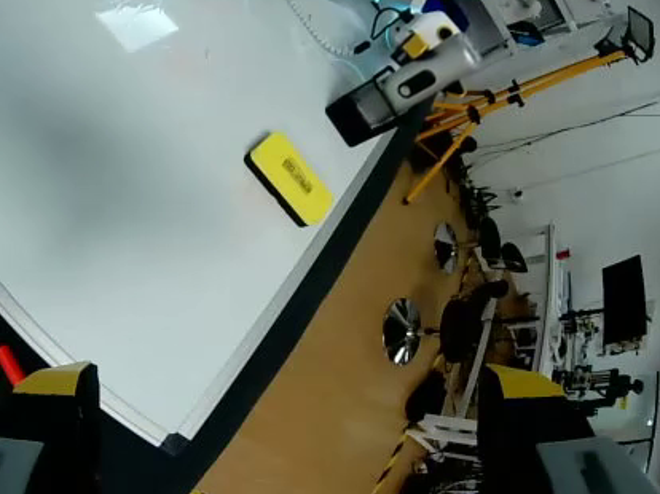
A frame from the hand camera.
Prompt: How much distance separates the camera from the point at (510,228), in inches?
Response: Roughly 118.0 inches

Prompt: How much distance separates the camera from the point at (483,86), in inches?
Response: Roughly 84.0 inches

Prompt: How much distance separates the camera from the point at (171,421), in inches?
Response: Roughly 10.0 inches

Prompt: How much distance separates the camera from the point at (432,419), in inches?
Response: Roughly 66.3 inches

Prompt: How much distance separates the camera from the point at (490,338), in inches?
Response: Roughly 104.9 inches

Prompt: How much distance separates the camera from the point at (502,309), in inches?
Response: Roughly 119.6 inches

